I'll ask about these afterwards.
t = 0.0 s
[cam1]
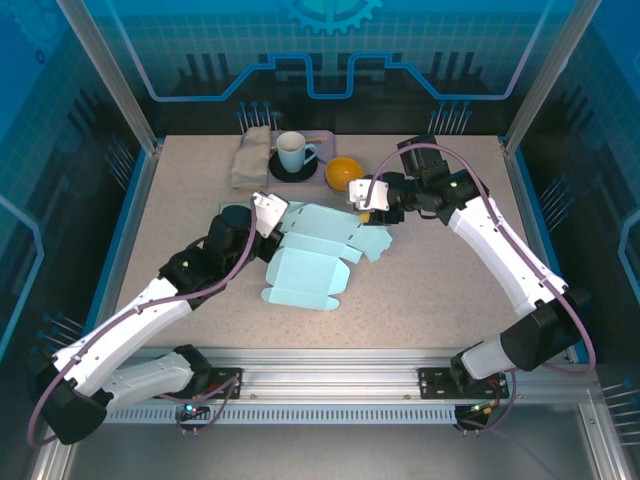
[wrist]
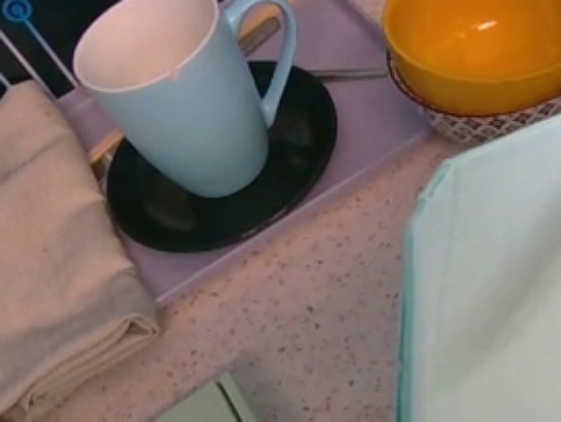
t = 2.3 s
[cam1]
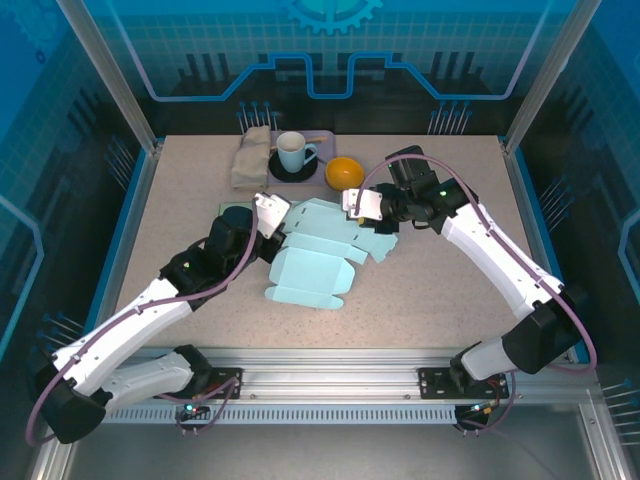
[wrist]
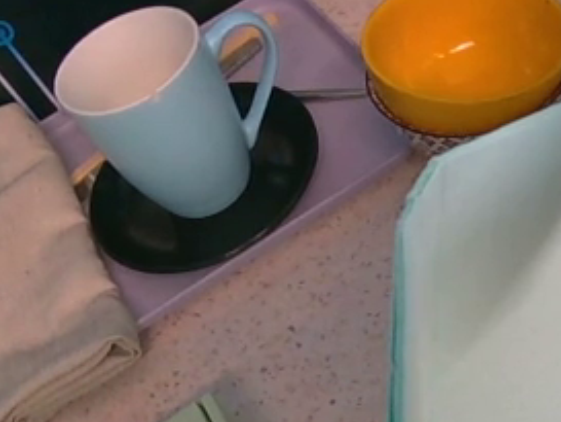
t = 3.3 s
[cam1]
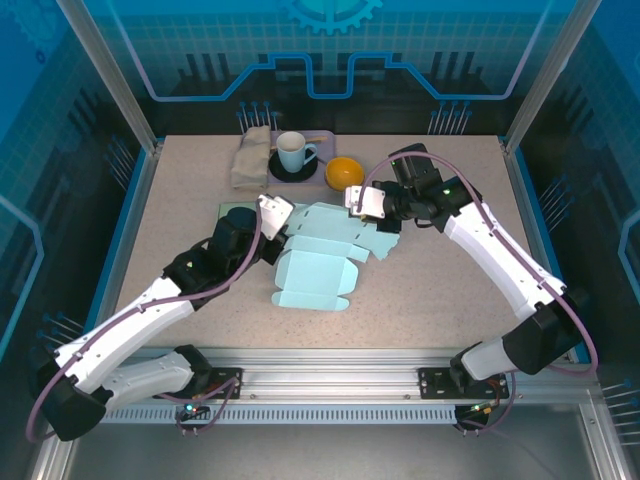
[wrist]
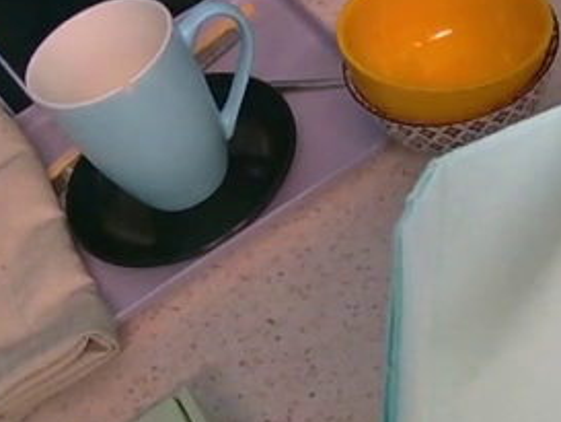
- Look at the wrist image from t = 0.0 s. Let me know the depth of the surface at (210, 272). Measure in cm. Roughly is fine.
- 46 centimeters
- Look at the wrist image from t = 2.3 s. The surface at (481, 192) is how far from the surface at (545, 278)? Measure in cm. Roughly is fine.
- 2 centimeters
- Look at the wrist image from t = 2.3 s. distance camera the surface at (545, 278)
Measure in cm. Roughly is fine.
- 10 centimeters
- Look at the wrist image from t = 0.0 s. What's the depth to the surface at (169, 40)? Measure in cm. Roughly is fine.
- 46 centimeters
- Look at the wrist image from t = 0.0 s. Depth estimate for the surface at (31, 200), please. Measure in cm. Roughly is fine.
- 52 centimeters
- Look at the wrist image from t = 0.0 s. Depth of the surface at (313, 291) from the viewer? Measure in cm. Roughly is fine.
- 44 centimeters
